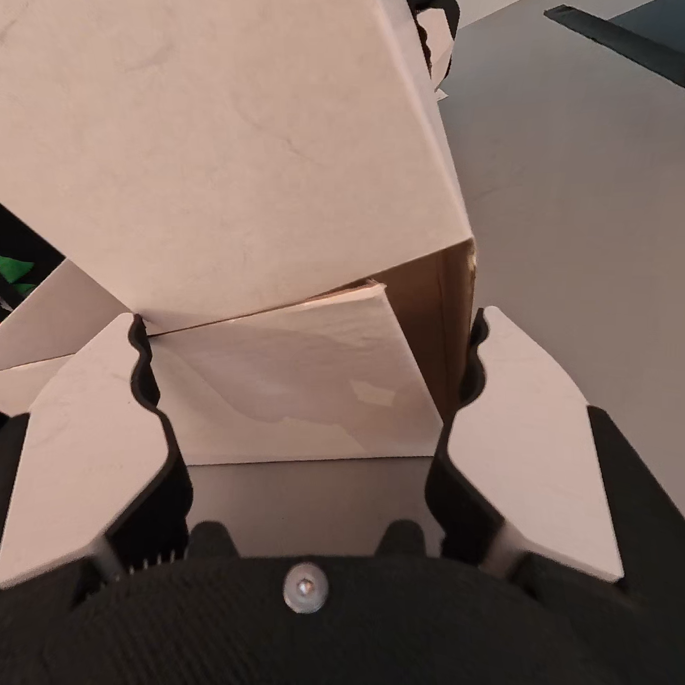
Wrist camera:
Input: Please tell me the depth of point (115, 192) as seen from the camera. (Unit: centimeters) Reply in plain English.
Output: Point (115, 192) sits 7.9 centimeters from the camera.
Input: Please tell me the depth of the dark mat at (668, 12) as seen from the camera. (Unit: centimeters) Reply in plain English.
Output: The dark mat at (668, 12) sits 37.1 centimeters from the camera.
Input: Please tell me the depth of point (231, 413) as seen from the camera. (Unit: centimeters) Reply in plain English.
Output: Point (231, 413) sits 16.2 centimeters from the camera.
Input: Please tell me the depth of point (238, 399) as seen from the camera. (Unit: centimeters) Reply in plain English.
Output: Point (238, 399) sits 15.2 centimeters from the camera.
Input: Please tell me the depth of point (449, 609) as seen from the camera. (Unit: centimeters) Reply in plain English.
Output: Point (449, 609) sits 5.1 centimeters from the camera.
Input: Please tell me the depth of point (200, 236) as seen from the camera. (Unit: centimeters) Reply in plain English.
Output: Point (200, 236) sits 8.7 centimeters from the camera.
